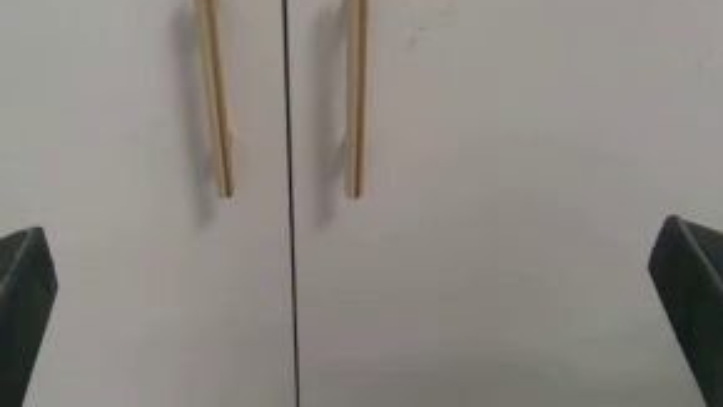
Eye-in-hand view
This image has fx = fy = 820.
Looking at this photo, what's the depth of pixel (x=115, y=268) in cm? Digits only.
Answer:
53.1
Looking at this photo, what's the depth of pixel (x=360, y=173) in cm? Digits only.
Answer:
48.7
Looking at this photo, what's the depth of pixel (x=175, y=91) in cm? Digits only.
Answer:
45.3
Looking at this photo, what's the depth of pixel (x=270, y=303) in cm? Digits only.
Answer:
56.1
Looking at this photo, what's the depth of pixel (x=407, y=340) in cm? Digits only.
Answer:
59.7
Looking at this photo, what's the depth of pixel (x=345, y=101) in cm? Digits only.
Answer:
46.6
What's the distance to pixel (x=462, y=335) from the camera position in cm? Digits only.
Answer:
59.7
